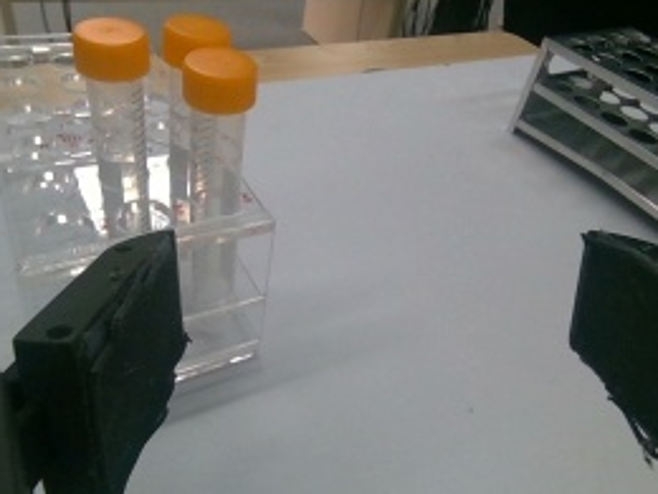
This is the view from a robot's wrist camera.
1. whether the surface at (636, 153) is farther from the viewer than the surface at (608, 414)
yep
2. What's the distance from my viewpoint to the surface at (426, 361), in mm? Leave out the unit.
241
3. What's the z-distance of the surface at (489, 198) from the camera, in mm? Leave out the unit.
348
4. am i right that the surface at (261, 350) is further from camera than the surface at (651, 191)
nope
